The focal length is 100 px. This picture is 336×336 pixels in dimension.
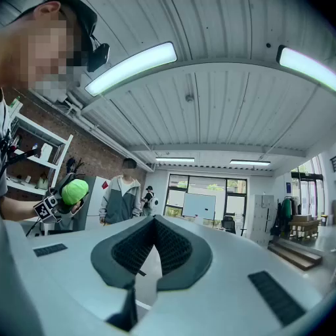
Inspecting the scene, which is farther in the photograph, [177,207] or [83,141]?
[177,207]

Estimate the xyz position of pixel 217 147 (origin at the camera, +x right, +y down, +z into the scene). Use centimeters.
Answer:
(127.7, -52.3, 244.7)

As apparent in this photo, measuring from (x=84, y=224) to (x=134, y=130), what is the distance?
243.4cm

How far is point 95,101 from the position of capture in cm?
126.7

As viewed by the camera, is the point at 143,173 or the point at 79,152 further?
the point at 143,173

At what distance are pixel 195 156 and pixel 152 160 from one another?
1.926 metres

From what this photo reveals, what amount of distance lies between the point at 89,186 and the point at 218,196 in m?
4.624

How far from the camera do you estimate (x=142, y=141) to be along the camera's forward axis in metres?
2.559

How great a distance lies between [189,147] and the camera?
264.9cm

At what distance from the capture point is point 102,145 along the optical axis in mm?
2401

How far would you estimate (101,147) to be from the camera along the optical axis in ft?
7.773

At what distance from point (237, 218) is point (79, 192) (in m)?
4.379

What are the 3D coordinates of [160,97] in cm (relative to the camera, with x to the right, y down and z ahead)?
(-9.4, -116.9, 144.4)

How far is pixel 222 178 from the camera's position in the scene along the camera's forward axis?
4281mm

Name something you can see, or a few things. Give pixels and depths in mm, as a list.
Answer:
- ribbed ceiling (219, 98): 1317 mm

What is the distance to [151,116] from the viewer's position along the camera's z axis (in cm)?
188.6

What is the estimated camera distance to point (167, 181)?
15.419ft

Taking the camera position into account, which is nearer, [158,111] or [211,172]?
[158,111]
